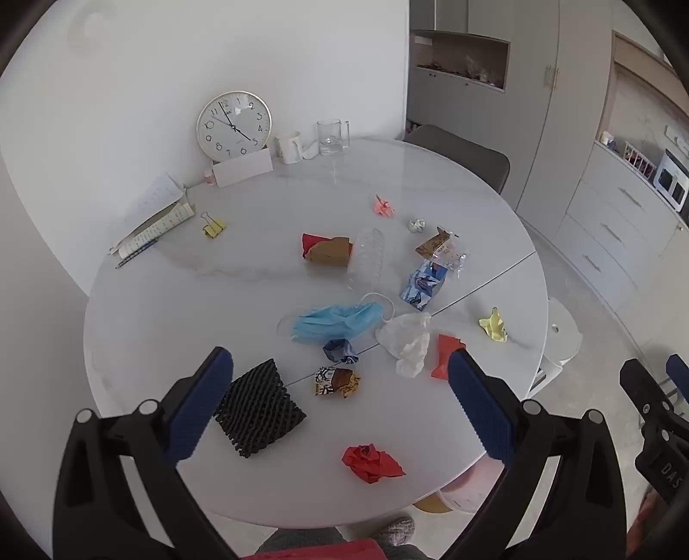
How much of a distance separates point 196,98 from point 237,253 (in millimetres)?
552

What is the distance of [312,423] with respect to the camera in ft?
1.074

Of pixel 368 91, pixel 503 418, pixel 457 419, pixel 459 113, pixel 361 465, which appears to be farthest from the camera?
pixel 459 113

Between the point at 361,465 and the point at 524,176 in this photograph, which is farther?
the point at 524,176

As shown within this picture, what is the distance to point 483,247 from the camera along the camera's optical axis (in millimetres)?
532

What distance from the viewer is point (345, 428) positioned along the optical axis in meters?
0.321

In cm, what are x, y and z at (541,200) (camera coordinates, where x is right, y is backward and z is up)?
(150.7, -149.3, 59.7)

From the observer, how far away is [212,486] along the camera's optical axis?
25.7cm

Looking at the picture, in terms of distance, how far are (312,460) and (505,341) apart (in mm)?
361

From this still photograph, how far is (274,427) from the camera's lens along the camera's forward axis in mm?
308

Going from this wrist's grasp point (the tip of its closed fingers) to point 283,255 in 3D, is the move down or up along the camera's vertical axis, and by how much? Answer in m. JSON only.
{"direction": "up", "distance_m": 0.087}

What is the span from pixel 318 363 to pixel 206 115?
0.794 m

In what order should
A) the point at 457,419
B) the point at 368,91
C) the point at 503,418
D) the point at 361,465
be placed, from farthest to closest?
the point at 368,91
the point at 457,419
the point at 361,465
the point at 503,418

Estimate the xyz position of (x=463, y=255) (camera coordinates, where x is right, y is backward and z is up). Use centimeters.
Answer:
(25.6, -50.5, 5.2)

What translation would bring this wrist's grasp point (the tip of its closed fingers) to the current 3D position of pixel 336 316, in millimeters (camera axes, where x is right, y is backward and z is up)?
(-3, -247, -16)

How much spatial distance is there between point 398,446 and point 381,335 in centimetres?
17.4

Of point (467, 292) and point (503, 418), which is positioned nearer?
point (503, 418)

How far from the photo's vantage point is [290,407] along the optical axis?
325 millimetres

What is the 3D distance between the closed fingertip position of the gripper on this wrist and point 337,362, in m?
0.270

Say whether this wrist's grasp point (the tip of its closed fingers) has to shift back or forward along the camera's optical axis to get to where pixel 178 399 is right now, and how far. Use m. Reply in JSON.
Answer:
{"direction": "back", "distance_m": 0.060}

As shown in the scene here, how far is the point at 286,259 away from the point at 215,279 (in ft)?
0.503

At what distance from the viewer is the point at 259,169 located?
2.536 ft

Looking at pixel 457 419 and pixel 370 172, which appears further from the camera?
pixel 370 172

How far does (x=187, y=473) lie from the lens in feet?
0.867

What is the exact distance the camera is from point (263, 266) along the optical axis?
521 millimetres

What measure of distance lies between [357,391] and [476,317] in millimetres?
245

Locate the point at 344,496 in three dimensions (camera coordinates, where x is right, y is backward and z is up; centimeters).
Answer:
(0.6, -25.8, -27.7)
